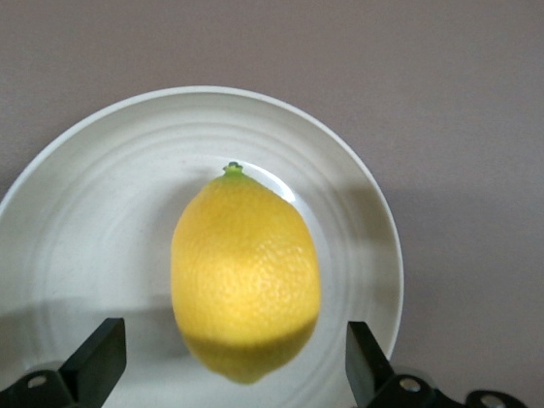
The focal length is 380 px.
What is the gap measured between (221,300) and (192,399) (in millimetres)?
86

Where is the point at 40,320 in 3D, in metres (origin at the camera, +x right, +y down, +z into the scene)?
(-0.102, 0.051, 0.162)

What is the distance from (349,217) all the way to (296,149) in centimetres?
4.7

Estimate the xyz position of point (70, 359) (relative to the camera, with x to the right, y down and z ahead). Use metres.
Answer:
(-0.063, 0.049, 0.116)

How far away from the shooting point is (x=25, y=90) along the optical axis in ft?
0.546

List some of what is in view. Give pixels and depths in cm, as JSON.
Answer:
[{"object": "lemon", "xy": [245, 275], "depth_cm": 13.3}, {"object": "plate", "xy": [53, 251], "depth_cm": 16.2}]

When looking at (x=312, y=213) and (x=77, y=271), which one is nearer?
(x=77, y=271)

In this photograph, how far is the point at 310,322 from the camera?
14.8cm

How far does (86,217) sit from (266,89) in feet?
0.361

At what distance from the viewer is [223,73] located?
0.192 meters

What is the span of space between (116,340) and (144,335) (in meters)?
0.039

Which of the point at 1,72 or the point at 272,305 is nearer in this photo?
the point at 272,305

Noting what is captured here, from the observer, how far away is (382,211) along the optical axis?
196mm

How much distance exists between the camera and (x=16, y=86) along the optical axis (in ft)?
0.542

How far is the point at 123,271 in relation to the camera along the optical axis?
17.5 centimetres

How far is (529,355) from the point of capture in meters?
0.266

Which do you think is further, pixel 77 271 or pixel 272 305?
pixel 77 271

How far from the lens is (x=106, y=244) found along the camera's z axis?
171 mm
